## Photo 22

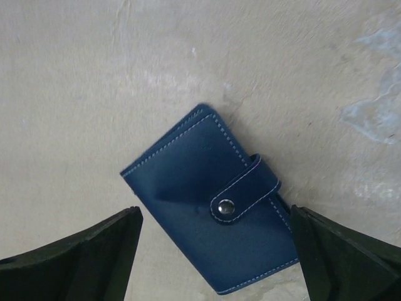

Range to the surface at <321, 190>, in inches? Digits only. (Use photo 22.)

6.2

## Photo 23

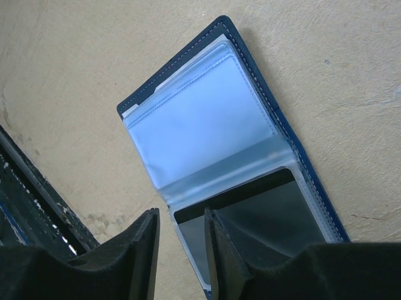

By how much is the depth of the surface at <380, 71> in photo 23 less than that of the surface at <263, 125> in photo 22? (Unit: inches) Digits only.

1.1

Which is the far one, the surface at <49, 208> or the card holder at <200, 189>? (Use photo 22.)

surface at <49, 208>

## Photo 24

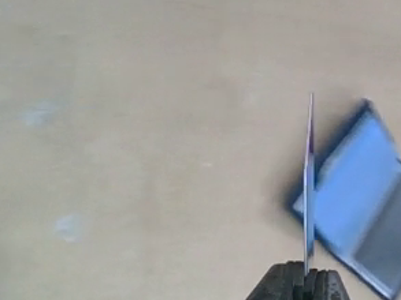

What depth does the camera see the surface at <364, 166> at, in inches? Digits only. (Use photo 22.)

5.8

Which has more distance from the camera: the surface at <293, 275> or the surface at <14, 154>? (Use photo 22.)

surface at <14, 154>

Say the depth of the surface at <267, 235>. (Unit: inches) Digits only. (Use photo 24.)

17.1

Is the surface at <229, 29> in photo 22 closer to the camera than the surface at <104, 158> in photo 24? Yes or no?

Yes

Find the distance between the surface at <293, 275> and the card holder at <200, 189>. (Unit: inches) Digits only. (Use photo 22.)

3.5

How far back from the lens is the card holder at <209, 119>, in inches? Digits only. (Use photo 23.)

6.2

